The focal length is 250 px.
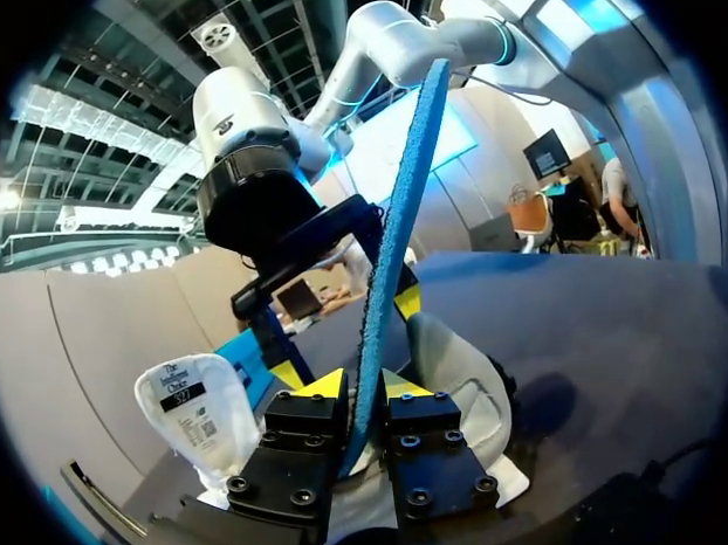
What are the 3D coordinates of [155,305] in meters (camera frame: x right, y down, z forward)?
(-1.876, 0.292, 1.623)

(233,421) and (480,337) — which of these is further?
(480,337)

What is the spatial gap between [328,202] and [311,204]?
7.504ft

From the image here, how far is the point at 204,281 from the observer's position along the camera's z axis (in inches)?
88.88

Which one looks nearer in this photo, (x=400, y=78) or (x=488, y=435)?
(x=488, y=435)

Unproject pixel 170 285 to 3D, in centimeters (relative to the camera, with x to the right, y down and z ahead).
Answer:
(-189.6, 12.4, 188.0)

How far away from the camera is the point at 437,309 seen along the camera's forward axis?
44.7cm

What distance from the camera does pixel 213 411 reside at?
0.409 feet

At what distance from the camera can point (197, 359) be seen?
0.427ft

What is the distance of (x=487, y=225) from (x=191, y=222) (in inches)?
272.83

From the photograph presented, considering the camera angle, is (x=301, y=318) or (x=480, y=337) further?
(x=301, y=318)

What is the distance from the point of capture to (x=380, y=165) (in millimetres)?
1867

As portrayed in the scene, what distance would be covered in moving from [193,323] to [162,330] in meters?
0.39

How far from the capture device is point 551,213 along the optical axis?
54.20 inches

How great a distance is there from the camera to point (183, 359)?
12.3 cm

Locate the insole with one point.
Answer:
(400, 201)

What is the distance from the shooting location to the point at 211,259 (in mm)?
2416

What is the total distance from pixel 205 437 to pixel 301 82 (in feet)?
19.94
